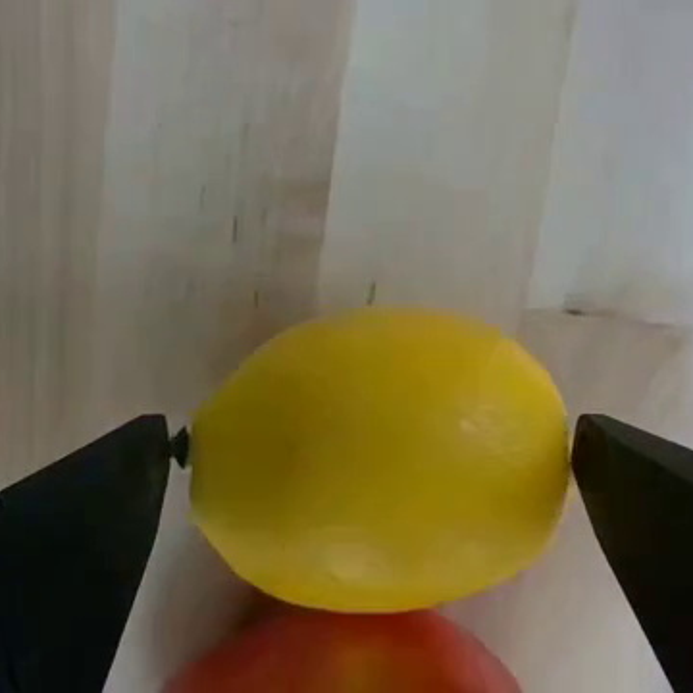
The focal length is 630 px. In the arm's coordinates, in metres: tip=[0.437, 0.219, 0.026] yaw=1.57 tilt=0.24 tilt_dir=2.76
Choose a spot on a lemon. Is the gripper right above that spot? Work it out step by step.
Lemon: pixel (380, 461)
Where the gripper would land: (387, 448)
Error right in the image ≈ -0.005 m
Error up in the image ≈ 0.004 m
Image right, in the arm's axes = (cos(yaw), sin(yaw)) = (cos(1.57), sin(1.57)) = (0.001, 1.000)
Image up, in the arm's axes = (-sin(yaw), cos(yaw)) = (-1.000, 0.001)
Move = error right · image right + error up · image up = -0.005 · (0.001, 1.000) + 0.004 · (-1.000, 0.001) = (-0.004, -0.005) m
Target = tip + move = (0.437, 0.219) + (-0.004, -0.005) = (0.433, 0.214) m
Length of the move = √((-0.004)² + (-0.005)²) = 0.006 m
Lined up (within 0.02 m)? 0.006 < 0.02, so yes
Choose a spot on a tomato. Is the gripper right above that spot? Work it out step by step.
Tomato: pixel (312, 651)
Where the gripper would land: (387, 448)
Error right in the image ≈ -0.014 m
Error up in the image ≈ -0.032 m
Image right, in the arm's axes = (cos(yaw), sin(yaw)) = (cos(1.57), sin(1.57)) = (0.001, 1.000)
Image up, in the arm's axes = (-sin(yaw), cos(yaw)) = (-1.000, 0.001)
Move = error right · image right + error up · image up = -0.014 · (0.001, 1.000) + (-0.032) · (-1.000, 0.001) = (0.032, -0.014) m
Target = tip + move = (0.437, 0.219) + (0.032, -0.014) = (0.469, 0.205) m
Length of the move = √(0.032² + (-0.014)²) = 0.035 m
Lined up (within 0.02 m)? 0.035 ≥ 0.02, so no
